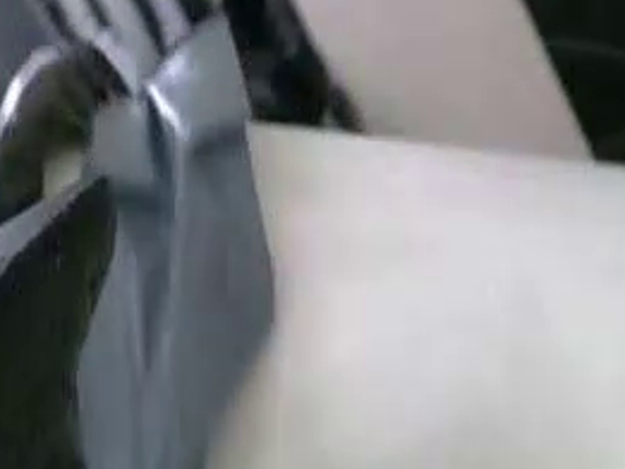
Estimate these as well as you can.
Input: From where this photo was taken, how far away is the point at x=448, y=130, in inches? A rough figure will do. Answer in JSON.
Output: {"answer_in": 31}
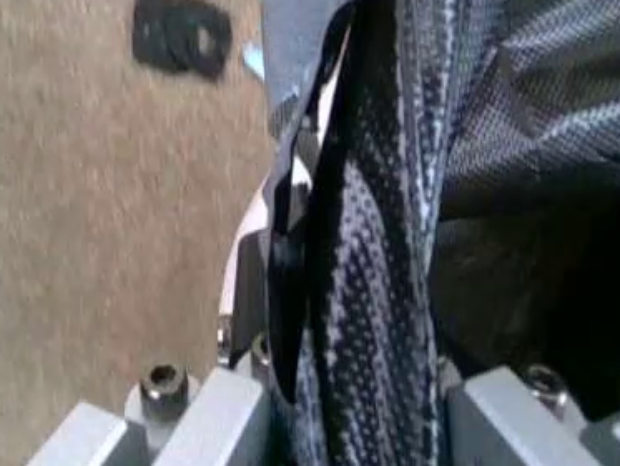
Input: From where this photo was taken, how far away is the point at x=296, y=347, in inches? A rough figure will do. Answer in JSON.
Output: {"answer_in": 4}
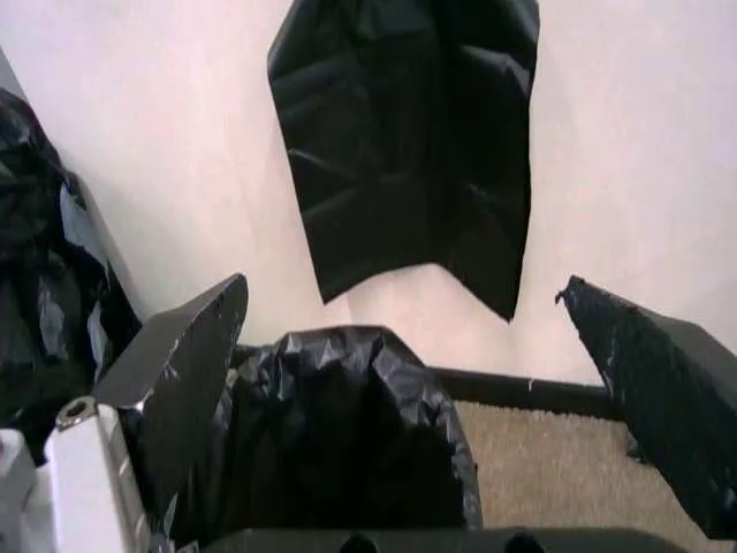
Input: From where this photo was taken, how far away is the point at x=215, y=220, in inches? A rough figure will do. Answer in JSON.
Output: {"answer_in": 24}
